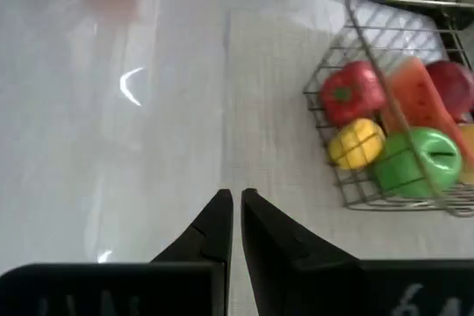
If the photo is revealed on screen with a downward wipe, which of the lemon or the red pepper at pixel (346, 93) shows up first?
A: the red pepper
B: the lemon
A
Treated as a south-up map, would the lemon lie to the north of the red pepper at pixel (346, 93)?
A: no
B: yes
B
If only the right half of the picture were kept, would the red pepper at pixel (346, 93) be cropped out?
A: no
B: yes
A
